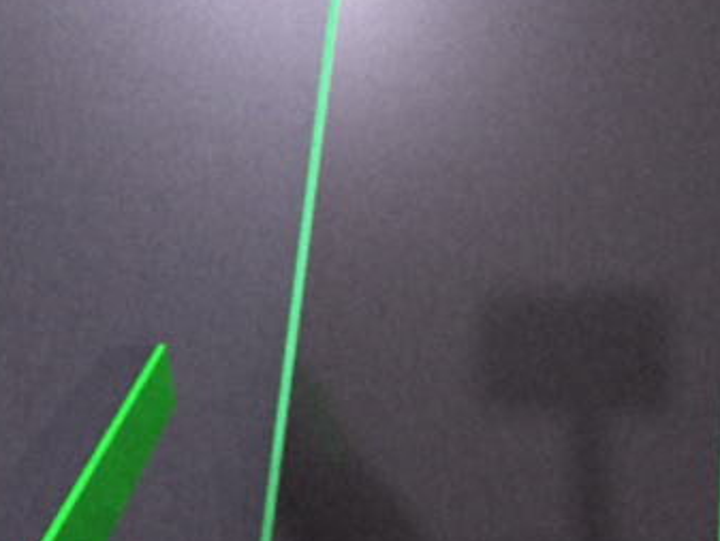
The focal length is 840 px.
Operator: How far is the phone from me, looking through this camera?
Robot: Approximately 14 cm
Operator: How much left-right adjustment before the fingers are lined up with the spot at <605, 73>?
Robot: Right: 2 cm
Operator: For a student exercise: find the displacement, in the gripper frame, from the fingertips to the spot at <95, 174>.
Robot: Left: 7 cm / up: 1 cm / forward: 5 cm
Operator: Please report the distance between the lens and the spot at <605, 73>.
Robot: Approximately 15 cm
